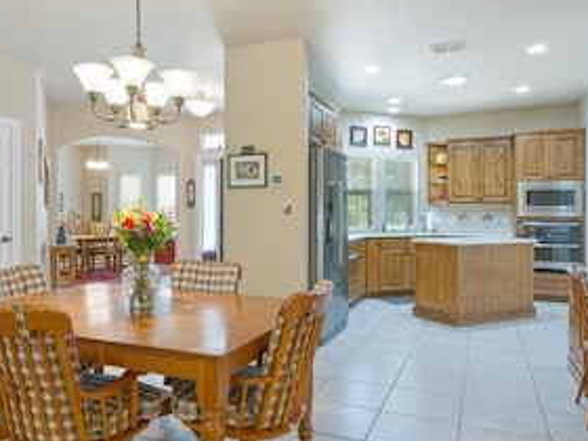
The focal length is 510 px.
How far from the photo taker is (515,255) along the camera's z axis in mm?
6048

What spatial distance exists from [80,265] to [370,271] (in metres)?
5.07

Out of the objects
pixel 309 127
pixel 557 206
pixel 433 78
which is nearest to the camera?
pixel 309 127

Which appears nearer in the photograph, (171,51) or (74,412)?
(74,412)

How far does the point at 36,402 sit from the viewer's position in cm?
174

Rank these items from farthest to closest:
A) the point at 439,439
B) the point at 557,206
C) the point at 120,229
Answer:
the point at 557,206 → the point at 439,439 → the point at 120,229

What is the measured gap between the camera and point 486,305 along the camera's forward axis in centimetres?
586

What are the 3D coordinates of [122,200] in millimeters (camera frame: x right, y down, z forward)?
(-4127, -485, 11781)

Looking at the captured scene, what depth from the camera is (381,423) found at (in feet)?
10.2

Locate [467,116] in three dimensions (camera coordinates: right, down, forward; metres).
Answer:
(2.62, -1.63, 8.16)

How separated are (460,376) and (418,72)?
325cm

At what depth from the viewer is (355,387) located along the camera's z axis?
3721 millimetres

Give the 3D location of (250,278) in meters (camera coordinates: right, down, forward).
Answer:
(-0.42, 0.52, 4.69)

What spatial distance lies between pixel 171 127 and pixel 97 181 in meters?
4.18

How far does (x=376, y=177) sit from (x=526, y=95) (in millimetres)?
2292

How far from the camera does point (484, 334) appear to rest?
536 cm

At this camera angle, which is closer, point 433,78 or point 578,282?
point 578,282

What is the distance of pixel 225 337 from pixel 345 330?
359 cm

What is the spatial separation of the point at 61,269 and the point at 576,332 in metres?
6.82

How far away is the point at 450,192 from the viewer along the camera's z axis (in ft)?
26.3

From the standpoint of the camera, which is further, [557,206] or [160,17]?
[557,206]

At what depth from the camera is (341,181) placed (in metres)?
5.58

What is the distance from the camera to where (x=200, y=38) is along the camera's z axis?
14.9ft
